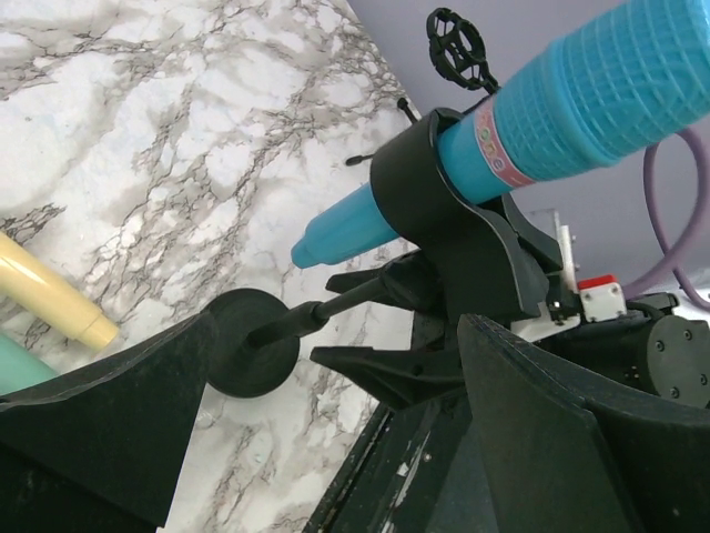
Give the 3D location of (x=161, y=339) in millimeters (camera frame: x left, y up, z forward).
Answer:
(53, -18, 116)

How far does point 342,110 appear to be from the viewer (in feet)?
2.05

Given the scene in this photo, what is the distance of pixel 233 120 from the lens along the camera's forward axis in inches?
19.76

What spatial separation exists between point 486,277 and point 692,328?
0.16m

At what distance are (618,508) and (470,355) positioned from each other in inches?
2.81

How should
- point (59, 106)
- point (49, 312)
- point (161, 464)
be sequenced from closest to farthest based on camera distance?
point (161, 464), point (49, 312), point (59, 106)

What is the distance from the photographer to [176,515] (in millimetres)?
368

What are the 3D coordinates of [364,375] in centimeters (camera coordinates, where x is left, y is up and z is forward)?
(-0.5, -7.4, 30.8)

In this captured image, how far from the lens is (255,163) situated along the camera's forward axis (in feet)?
1.66

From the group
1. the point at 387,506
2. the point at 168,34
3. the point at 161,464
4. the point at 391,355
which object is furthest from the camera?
the point at 387,506

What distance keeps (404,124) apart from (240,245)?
384 mm

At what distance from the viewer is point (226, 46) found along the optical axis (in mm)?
521

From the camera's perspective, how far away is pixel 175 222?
429 mm

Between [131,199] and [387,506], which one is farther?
[387,506]

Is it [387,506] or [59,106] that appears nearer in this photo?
[59,106]

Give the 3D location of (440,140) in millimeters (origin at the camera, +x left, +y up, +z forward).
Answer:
(-34, 54, 178)

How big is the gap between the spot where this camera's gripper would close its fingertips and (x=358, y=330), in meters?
0.40

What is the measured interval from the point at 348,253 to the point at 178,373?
0.15 metres

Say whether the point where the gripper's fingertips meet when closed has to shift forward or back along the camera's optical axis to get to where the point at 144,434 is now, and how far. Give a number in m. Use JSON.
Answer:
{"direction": "back", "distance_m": 0.050}

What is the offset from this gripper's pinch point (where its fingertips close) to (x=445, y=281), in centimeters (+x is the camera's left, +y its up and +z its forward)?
(-5.0, 1.4, 6.7)

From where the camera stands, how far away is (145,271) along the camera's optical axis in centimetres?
39.9

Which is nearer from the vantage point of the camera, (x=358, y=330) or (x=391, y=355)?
(x=391, y=355)

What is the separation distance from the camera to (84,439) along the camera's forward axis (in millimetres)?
78

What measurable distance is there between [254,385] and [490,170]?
34.0 centimetres

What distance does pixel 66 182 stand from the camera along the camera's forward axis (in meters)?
0.37

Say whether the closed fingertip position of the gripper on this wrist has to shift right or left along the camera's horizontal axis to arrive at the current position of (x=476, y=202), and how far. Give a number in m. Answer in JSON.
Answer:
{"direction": "right", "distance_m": 0.056}

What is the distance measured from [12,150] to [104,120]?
0.269 ft
